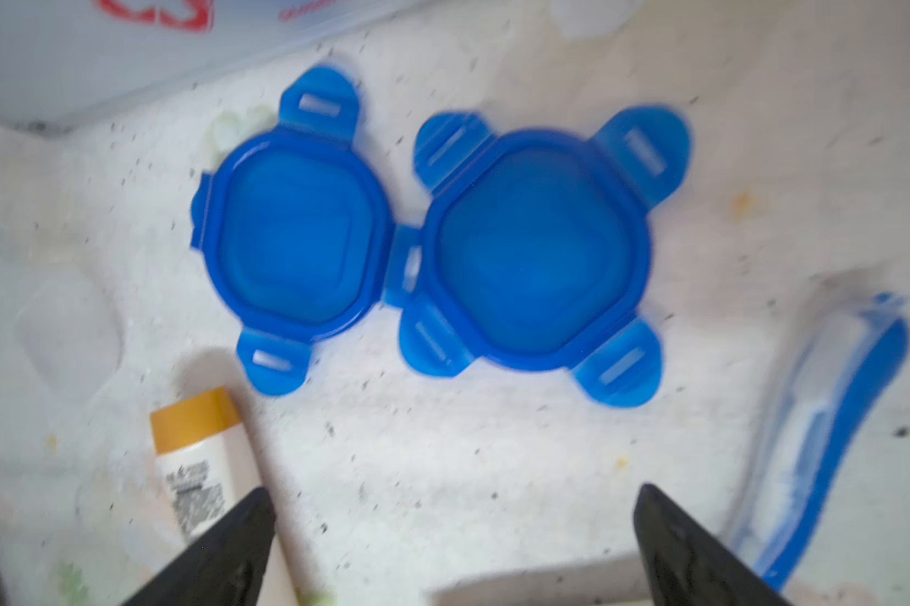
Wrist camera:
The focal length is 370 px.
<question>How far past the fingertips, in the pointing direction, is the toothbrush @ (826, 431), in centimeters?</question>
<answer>3.0cm</answer>
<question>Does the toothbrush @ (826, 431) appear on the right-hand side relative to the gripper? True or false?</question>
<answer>true</answer>
